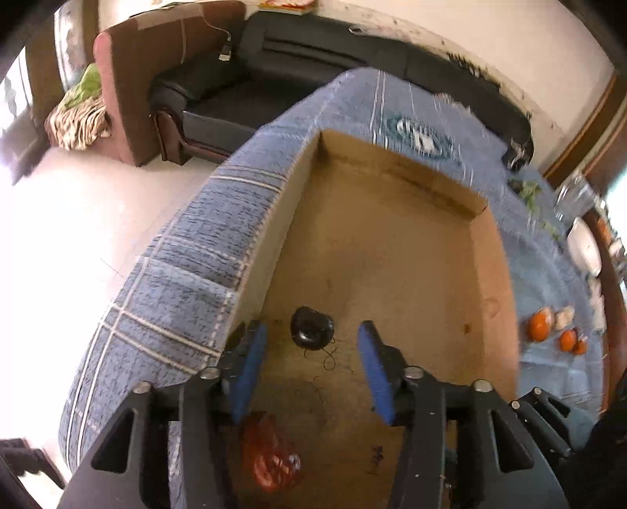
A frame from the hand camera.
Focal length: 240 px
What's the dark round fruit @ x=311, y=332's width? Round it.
3 cm.
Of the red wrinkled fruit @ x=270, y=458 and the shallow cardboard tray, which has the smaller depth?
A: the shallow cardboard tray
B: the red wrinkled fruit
B
